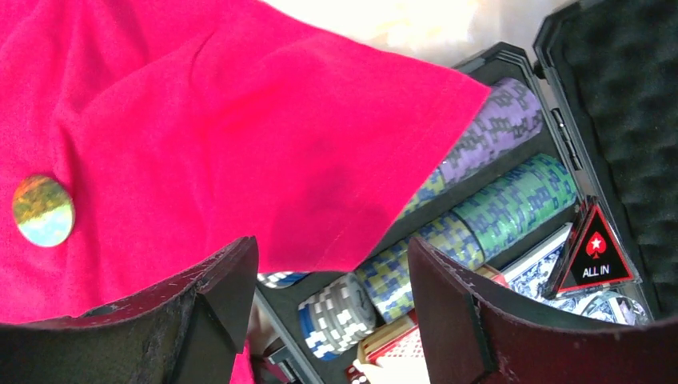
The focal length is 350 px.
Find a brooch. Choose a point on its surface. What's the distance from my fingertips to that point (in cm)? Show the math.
Where the fingertips would meet: at (330, 242), depth ≈ 14.9 cm
Brooch: at (43, 210), depth ≈ 20.7 cm
Forward = object depth − fingertip depth = 20.7 − 14.9 = 5.8 cm
Right of the fingertips ≈ -17.5 cm
Down from the fingertips ≈ -1.1 cm
Distance = √(forward² + right² + down²) = √(5.8² + (-17.5)² + (-1.1)²) = 18.5 cm
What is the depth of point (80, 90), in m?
0.20
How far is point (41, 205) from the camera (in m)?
0.21
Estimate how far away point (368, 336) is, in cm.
19.9
